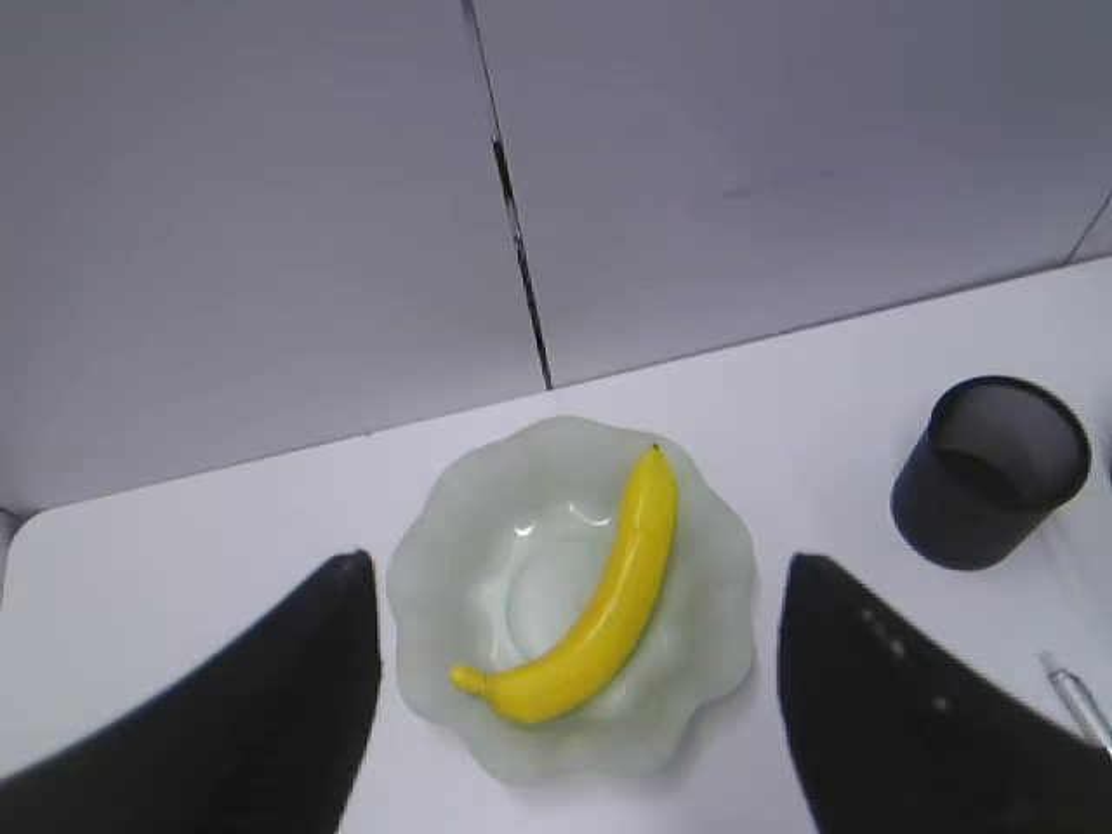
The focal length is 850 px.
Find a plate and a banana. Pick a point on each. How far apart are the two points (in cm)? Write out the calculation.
Plate: at (704, 652), depth ≈ 49.8 cm
Banana: at (600, 608), depth ≈ 51.4 cm
Gap across the image ≈ 6.3 cm
Depth gap = 51.4 − 49.8 = 1.6 cm
Total distance = √(gap across the image² + depth gap²) = √(6.3² + 1.6²) = 6.5 cm
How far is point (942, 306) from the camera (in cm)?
63.6
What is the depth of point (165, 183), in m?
0.418
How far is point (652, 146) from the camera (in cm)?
46.3
